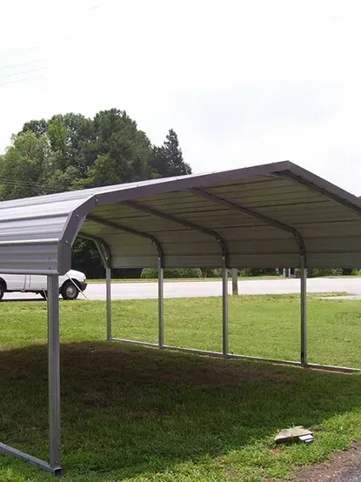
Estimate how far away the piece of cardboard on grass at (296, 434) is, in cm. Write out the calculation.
Edges: (274, 436), (313, 436)
Physical span ≈ 35.8 cm
Apparent span = 313 − 274 = 39 px
Focal length ≈ 620 px
Depth = focal length × physical span ÷ apparent span = 620 × 35.8 ÷ 39 = 569.1 cm
